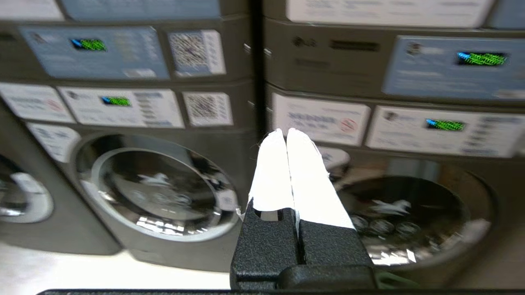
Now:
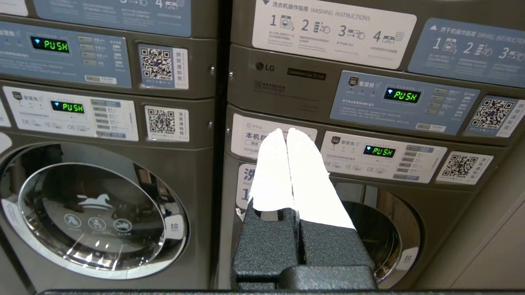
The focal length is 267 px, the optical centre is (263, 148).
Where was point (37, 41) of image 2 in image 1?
[76, 42]
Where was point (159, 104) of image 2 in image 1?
[197, 91]
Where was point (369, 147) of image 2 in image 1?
[432, 122]
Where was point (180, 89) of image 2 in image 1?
[217, 74]
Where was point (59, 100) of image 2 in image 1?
[107, 96]
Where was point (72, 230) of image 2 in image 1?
[141, 203]
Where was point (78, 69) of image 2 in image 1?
[118, 66]
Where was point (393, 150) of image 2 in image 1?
[463, 124]
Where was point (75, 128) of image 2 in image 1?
[126, 119]
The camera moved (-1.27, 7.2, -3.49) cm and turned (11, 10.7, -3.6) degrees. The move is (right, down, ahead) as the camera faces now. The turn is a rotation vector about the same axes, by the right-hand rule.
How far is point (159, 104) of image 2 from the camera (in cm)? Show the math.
In image 1: (197, 91)
Lens distortion: small
Without the rotation = (197, 91) rotated by (-11, -10.7, 3.6) degrees = (145, 135)
Disparity in y = 135 - 104 = 31 px
Pixels from centre = 135 - 148 = -13 px
Depth = (focal length * move down - pixels from centre * move ahead) / disparity = (267 * 7.2 - (-13) * (-3.49)) / 31 = (1922.4 - 45.37) / 31 = 1877.03 / 31 = 60.5 cm
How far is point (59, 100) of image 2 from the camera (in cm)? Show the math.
In image 1: (107, 96)
Lens distortion: small
Without the rotation = (107, 96) rotated by (-11, -10.7, 3.6) degrees = (39, 132)
Disparity in y = 132 - 100 = 32 px
Pixels from centre = 132 - 148 = -16 px
Depth = (focal length * move down - pixels from centre * move ahead) / disparity = (267 * 7.2 - (-16) * (-3.49)) / 32 = (1922.4 - 55.84) / 32 = 1866.56 / 32 = 58.3 cm
